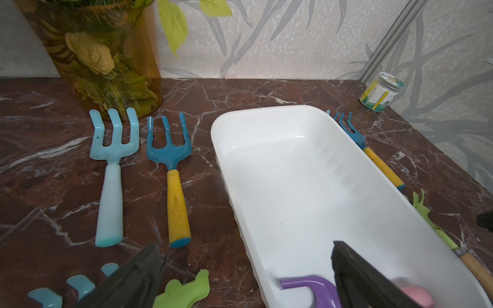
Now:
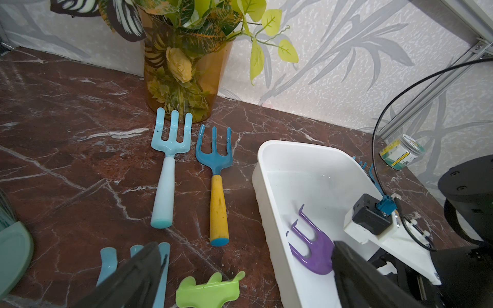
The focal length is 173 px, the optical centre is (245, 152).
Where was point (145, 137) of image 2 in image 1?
[84, 148]
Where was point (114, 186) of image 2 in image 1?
[50, 213]
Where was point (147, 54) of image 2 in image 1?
[48, 49]
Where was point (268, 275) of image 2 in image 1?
[241, 261]
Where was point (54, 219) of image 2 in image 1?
out of view
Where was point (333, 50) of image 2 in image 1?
out of view
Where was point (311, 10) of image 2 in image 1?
out of view
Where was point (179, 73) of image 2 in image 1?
[94, 64]
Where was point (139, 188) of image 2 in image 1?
[82, 207]
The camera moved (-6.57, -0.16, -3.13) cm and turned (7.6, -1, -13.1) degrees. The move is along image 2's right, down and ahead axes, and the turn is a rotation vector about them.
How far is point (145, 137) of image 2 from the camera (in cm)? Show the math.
Same point in image 1: (84, 148)
Lens distortion: small
Corrected for the turn = (84, 148) rotated by (-7.6, 1, 13.1) degrees = (93, 135)
Disparity in x = 93 - 145 = -52 px
Pixels from centre = 93 - 245 = -152 px
Depth = (focal length * move right - pixels from centre * move ahead) / disparity = (173 * (-6.57) - (-152) * (-3.13)) / (-52) = (-1136.61 - 475.76) / (-52) = -1612.37 / (-52) = 31.0 cm
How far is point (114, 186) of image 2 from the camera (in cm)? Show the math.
Same point in image 1: (50, 213)
Lens distortion: small
Corrected for the turn = (50, 213) rotated by (-7.6, 1, 13.1) degrees = (38, 191)
Disparity in x = 38 - 114 = -76 px
Pixels from centre = 38 - 245 = -207 px
Depth = (focal length * move right - pixels from centre * move ahead) / disparity = (173 * (-6.57) - (-207) * (-3.13)) / (-76) = (-1136.61 - 647.91) / (-76) = -1784.52 / (-76) = 23.5 cm
